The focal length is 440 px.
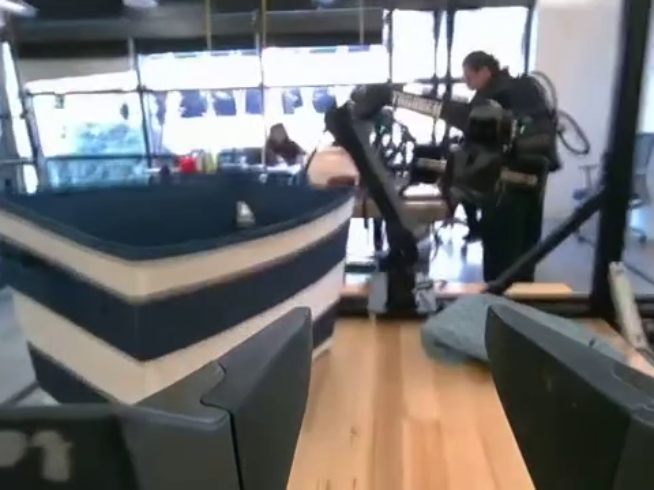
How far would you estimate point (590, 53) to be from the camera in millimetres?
3649

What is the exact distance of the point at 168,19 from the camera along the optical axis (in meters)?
4.531

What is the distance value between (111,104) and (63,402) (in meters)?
4.871

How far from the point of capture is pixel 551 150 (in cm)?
62.8

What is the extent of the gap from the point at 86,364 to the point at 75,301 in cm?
7.6

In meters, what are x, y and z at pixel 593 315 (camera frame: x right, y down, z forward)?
(0.505, 0.133, 0.792)

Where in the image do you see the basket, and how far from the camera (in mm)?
(169, 272), 383 mm

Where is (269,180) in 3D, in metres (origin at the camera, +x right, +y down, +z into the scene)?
(-0.099, -0.113, 0.784)

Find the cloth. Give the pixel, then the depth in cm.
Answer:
[469, 327], 66.7 cm

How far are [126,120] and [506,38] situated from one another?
3819 mm

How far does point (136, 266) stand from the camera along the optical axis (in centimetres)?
36.8

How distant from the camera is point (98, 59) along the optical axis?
184.97 inches

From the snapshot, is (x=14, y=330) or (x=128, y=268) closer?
(x=128, y=268)

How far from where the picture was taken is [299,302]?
1.893 feet

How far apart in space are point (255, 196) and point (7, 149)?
5.078 meters

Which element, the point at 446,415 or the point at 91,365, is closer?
the point at 91,365

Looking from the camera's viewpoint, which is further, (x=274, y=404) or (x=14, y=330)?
(x=14, y=330)

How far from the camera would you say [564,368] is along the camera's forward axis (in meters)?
0.069

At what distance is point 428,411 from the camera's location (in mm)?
558
